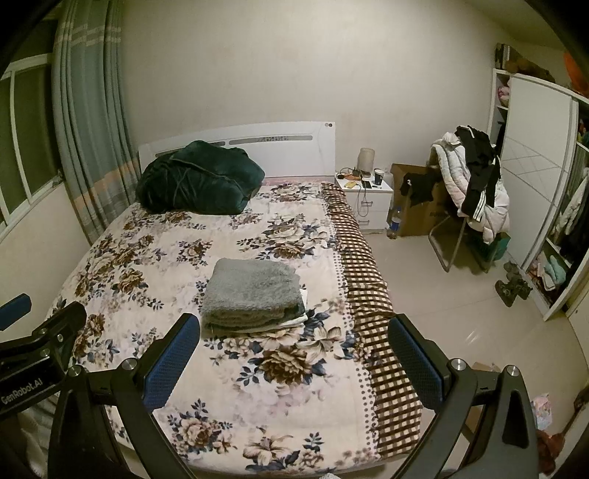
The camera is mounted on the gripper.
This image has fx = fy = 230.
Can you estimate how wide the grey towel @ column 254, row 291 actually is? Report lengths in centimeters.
31.3 cm, roughly.
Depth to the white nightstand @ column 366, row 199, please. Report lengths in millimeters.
Around 1787 mm.
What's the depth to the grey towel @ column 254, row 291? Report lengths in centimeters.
Depth: 70.6 cm.
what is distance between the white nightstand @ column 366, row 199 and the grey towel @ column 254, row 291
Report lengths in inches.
Best guess: 56.1 in.
